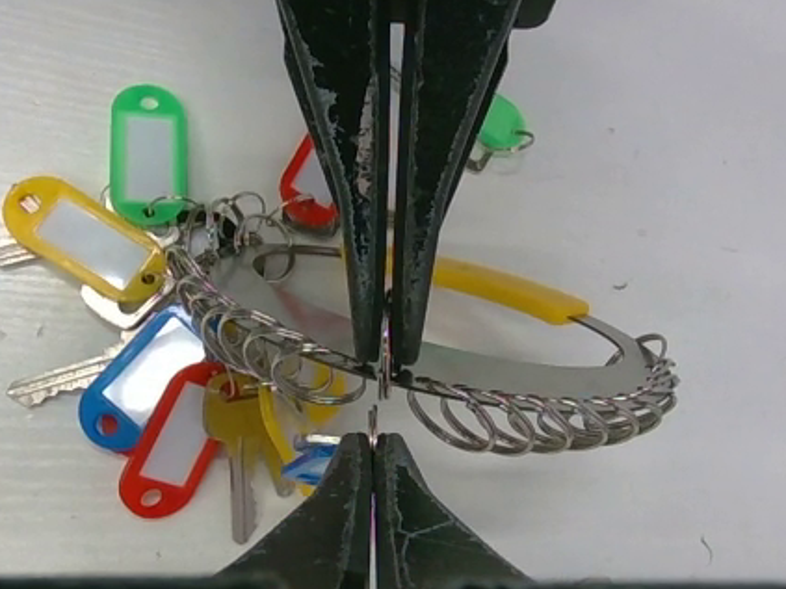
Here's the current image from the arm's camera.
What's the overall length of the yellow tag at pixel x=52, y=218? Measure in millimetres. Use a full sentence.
At full length, the yellow tag at pixel x=52, y=218 measures close to 49 mm.
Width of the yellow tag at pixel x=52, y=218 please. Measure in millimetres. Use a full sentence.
To grasp the yellow tag at pixel x=52, y=218, the gripper must open about 22 mm.
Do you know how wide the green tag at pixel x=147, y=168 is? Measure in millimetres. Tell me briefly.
The green tag at pixel x=147, y=168 measures 23 mm across.
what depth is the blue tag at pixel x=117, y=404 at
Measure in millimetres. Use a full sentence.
Seen from the camera, the blue tag at pixel x=117, y=404 lies at a depth of 204 mm.
